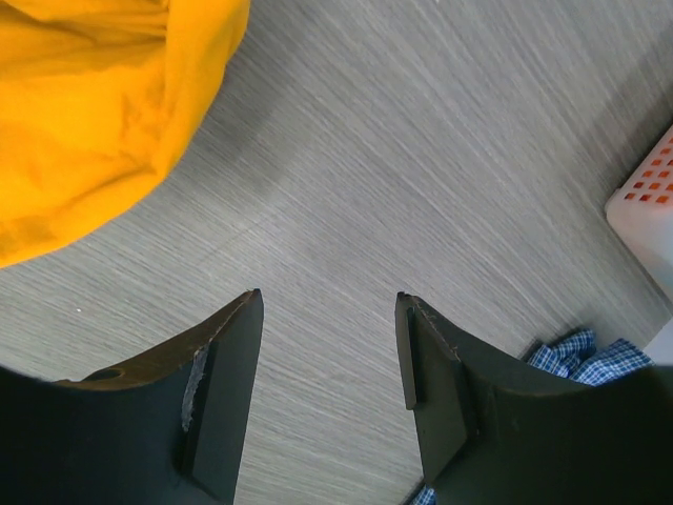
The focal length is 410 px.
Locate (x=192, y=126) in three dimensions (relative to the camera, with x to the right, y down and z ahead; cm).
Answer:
(-5.8, -5.0, 16.5)

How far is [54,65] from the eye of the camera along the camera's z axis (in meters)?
0.158

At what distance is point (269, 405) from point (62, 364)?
0.436ft

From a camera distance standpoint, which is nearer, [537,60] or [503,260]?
[537,60]

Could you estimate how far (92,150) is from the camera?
6.79 inches

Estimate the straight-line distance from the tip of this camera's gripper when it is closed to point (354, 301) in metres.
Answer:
0.140

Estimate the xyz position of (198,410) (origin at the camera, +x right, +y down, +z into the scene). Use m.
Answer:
(-0.027, 0.031, 0.080)

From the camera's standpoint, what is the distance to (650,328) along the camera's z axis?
425 millimetres

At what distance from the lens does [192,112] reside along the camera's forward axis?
16.0 cm

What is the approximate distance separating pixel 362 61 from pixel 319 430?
263 millimetres

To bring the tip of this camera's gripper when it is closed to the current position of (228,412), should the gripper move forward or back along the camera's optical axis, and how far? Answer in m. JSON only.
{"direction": "back", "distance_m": 0.048}

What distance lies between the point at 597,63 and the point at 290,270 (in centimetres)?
25.9

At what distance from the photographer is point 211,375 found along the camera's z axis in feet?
0.290

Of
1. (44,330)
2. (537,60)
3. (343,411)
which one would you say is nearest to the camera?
(44,330)

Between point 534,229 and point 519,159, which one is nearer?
point 519,159

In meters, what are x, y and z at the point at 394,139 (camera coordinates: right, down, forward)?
(0.035, -0.070, 0.255)

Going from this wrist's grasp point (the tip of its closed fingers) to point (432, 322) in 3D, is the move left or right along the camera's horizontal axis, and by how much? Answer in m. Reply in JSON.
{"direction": "right", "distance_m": 0.028}

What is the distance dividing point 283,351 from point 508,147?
8.31 inches

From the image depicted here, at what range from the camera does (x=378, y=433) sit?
1.124ft

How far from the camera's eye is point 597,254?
35.6 centimetres

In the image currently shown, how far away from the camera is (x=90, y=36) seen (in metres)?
0.169

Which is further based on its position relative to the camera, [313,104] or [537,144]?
[537,144]

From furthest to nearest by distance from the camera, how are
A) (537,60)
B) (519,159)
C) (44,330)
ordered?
1. (519,159)
2. (537,60)
3. (44,330)

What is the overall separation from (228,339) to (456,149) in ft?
0.724

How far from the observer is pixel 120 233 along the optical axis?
221 millimetres

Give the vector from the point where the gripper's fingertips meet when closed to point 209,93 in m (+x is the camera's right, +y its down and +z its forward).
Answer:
(-0.048, -0.080, 0.011)

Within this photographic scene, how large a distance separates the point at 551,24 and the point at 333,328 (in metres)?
0.247
